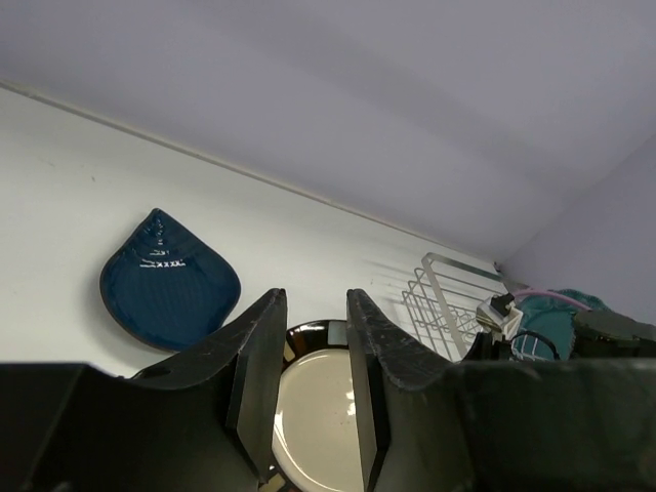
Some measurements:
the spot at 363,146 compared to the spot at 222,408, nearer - the spot at 222,408
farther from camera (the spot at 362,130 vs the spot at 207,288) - the spot at 362,130
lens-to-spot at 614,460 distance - 2.9 cm
